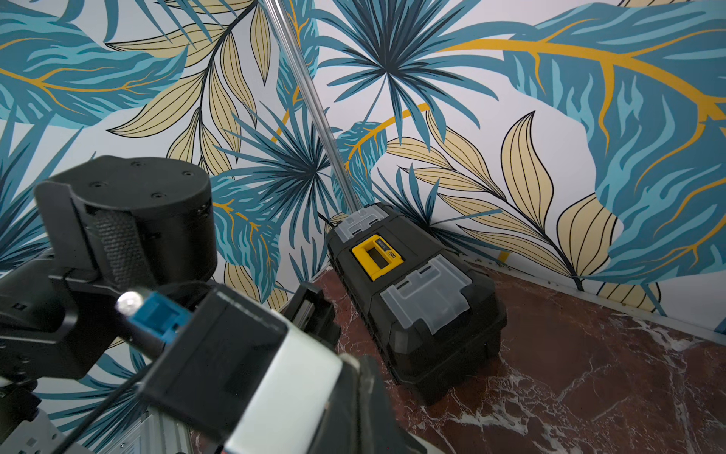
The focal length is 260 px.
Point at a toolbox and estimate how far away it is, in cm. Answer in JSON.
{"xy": [432, 311], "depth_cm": 38.3}
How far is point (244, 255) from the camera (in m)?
0.750
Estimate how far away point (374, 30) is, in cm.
54.0
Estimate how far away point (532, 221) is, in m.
0.528
